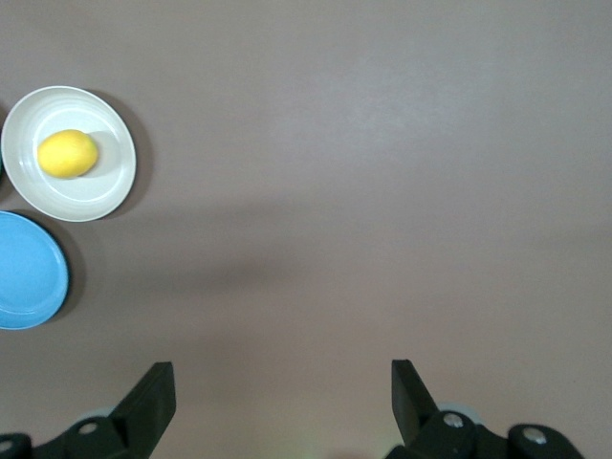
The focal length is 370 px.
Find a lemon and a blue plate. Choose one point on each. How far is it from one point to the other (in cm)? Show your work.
Lemon: pixel (69, 152), depth ≈ 50.1 cm
Blue plate: pixel (32, 260), depth ≈ 58.2 cm
Gap across the image ≈ 19.0 cm
Depth gap = 58.2 − 50.1 = 8.1 cm
Straight-line distance = √(gap across the image² + depth gap²) = √(19.0² + 8.1²) = 20.7 cm
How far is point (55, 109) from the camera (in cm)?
54.4
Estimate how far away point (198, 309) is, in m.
0.602
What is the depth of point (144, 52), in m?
0.533
